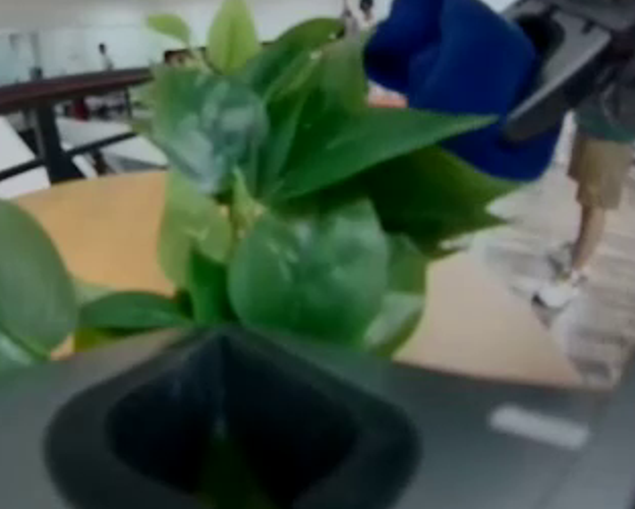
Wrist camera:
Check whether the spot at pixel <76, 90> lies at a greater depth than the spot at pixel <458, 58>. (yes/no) yes
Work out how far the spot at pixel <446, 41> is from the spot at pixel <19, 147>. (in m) 4.191 meters
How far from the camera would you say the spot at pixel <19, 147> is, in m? 2.287 meters
